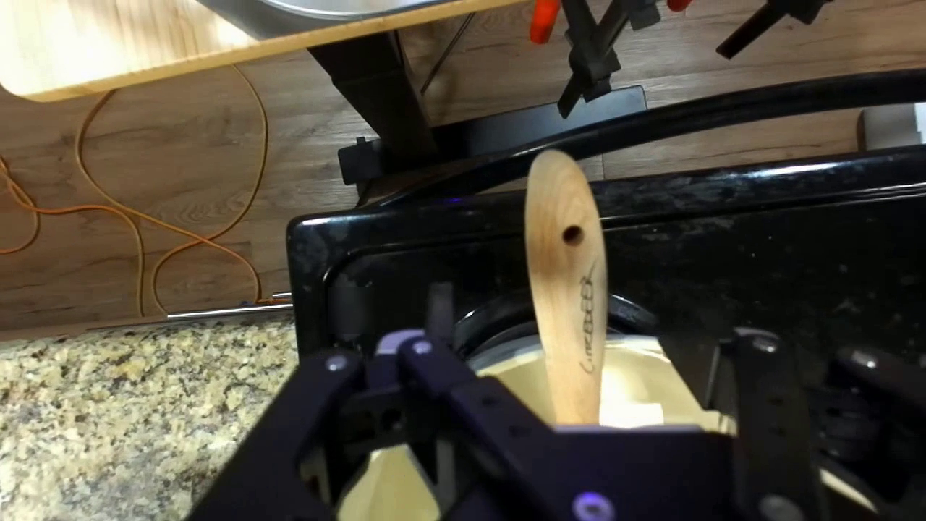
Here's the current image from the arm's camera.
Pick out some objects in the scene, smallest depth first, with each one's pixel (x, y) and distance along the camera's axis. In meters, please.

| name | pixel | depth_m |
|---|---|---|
| black stove | [825, 255] | 0.306 |
| orange cable | [20, 197] | 1.228 |

